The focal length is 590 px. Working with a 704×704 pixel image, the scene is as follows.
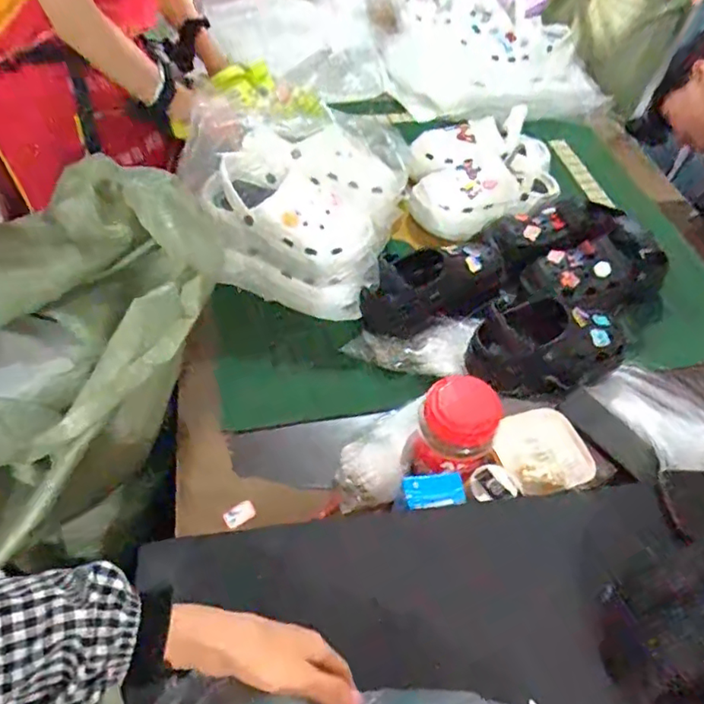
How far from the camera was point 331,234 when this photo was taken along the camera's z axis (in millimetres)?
821

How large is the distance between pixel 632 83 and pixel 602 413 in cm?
150.1

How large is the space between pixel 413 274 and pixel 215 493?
1.376 ft

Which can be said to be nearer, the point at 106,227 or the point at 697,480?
the point at 697,480

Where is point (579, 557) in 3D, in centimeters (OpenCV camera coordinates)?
(23.1, 20.9, 58.9)

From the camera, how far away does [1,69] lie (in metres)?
0.766

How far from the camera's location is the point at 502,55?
4.471 feet

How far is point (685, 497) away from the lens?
2.016ft

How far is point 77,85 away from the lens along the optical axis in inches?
32.12

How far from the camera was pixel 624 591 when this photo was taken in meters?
0.568

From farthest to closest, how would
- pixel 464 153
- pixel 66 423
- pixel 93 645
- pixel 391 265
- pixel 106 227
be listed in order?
pixel 464 153 > pixel 391 265 > pixel 106 227 > pixel 66 423 > pixel 93 645

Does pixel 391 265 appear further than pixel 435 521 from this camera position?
Yes

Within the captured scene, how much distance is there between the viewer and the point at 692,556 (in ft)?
1.901

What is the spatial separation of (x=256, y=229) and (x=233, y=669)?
1.871ft

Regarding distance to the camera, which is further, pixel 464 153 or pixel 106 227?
pixel 464 153

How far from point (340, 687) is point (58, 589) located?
210 millimetres

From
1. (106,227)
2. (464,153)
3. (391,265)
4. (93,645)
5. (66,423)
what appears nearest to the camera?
(93,645)

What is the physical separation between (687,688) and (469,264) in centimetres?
57.6

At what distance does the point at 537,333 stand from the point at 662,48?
4.768ft

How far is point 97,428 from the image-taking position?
0.588 m

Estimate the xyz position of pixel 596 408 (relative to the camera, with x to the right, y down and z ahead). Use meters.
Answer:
(0.342, 0.080, 0.820)

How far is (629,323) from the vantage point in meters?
0.906

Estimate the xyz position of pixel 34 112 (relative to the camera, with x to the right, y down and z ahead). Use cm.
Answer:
(-47.9, -36.0, 89.7)
